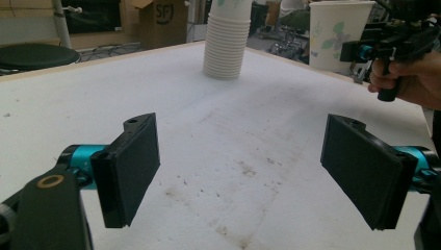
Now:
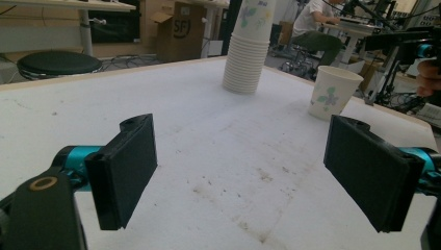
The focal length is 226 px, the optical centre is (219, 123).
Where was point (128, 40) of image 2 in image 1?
[109, 28]
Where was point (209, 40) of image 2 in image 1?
[194, 24]
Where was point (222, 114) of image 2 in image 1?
[201, 103]
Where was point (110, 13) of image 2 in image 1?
[88, 0]
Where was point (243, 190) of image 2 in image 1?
[223, 188]
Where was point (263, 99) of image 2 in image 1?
[247, 84]
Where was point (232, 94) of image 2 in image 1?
[214, 80]
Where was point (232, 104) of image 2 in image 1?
[213, 91]
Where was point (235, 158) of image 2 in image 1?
[215, 152]
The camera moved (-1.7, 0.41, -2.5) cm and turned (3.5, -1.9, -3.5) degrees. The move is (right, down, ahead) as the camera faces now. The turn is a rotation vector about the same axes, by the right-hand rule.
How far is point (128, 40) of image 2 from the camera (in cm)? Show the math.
In image 1: (109, 28)
Lens distortion: small
With the camera's turn undone = (109, 28) rotated by (-3.5, 1.9, 3.5) degrees = (126, 39)
Shift in x = 126 - 128 = -2 px, too small to triangulate
Depth: about 244.7 cm
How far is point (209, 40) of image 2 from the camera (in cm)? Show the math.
In image 1: (194, 24)
Lens distortion: small
With the camera's turn undone = (194, 24) rotated by (-3.5, 1.9, 3.5) degrees = (208, 39)
Shift in x = 208 - 209 = -1 px, too small to triangulate
Depth: about 232.9 cm
